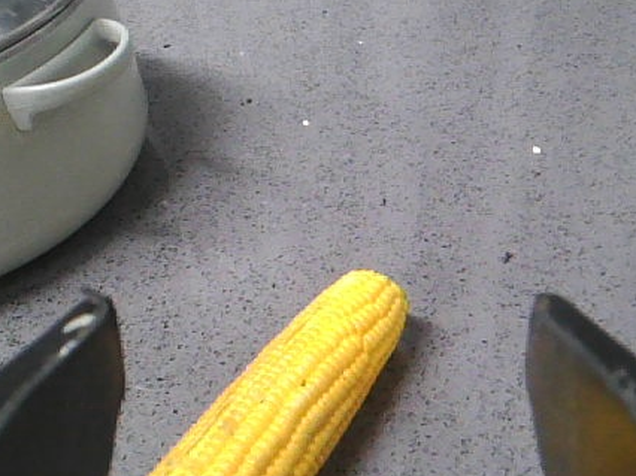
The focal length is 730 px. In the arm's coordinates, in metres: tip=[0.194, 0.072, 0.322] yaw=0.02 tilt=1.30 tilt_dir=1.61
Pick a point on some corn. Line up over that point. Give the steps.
Corn: pixel (245, 463)
Spot straight below the gripper: below the picture
Gap right in the picture ≈ -0.041 m
Gap up in the picture ≈ 0.073 m
Picture right, in the arm's axes = (cos(yaw), sin(yaw)) = (cos(0.02), sin(0.02)) = (1.000, 0.020)
Picture up, in the arm's axes = (-sin(yaw), cos(yaw)) = (-0.020, 1.000)
Move = gap right × picture right + gap up × picture up = -0.041 × (1.000, 0.020) + 0.073 × (-0.020, 1.000) = (-0.042, 0.072) m
Goal = tip + move = (0.194, 0.072) + (-0.042, 0.072) = (0.152, 0.144) m
Distance to move = √((-0.042)² + 0.072²) = 0.083 m
Already lined up (within 0.02 m)? 0.083 ≥ 0.02, so no
